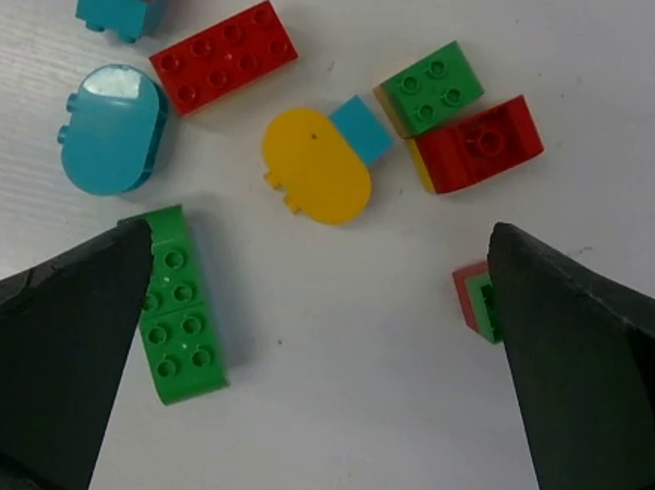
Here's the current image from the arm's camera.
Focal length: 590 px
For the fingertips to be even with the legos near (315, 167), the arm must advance 10 cm.
